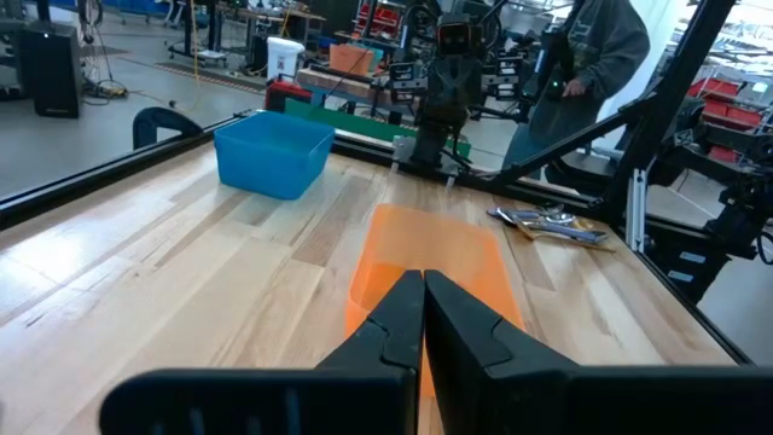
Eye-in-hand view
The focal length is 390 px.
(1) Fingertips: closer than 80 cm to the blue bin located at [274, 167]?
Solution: Yep.
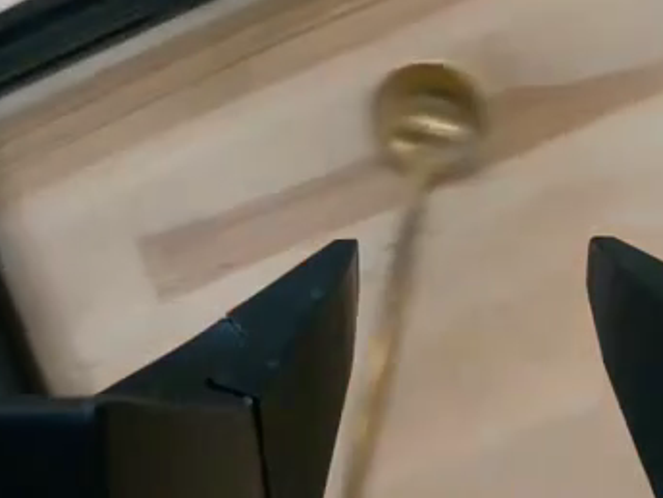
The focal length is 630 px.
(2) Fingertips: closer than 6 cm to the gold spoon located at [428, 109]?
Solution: Nope.
